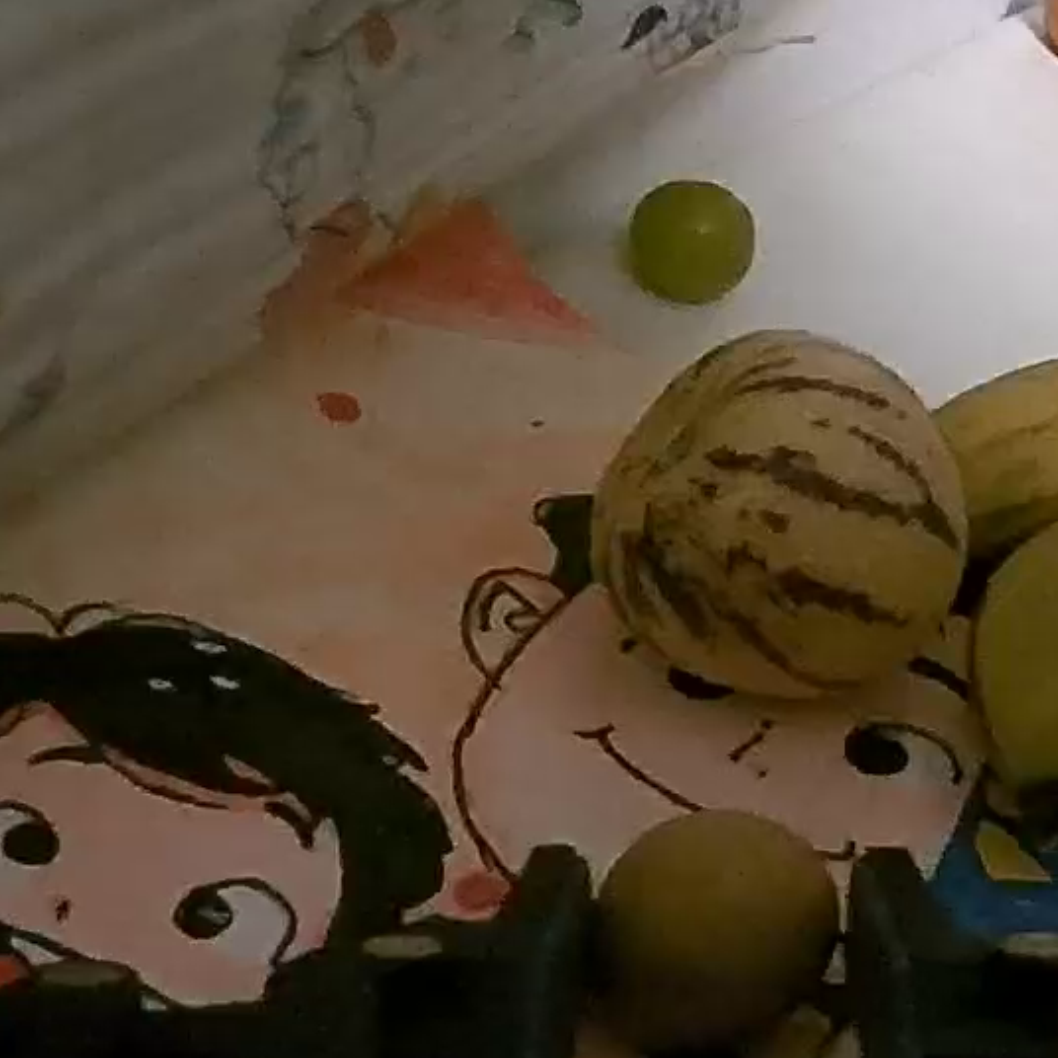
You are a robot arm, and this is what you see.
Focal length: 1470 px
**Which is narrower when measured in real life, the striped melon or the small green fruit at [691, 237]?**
the small green fruit

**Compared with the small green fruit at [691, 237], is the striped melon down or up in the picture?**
down

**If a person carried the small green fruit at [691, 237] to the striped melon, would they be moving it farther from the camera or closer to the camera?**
closer

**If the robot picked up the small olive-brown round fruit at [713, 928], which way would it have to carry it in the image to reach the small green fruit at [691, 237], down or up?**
up

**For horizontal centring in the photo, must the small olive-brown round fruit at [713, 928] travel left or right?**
left

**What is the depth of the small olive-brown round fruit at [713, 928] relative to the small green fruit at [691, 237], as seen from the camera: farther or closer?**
closer

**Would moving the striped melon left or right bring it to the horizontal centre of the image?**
left

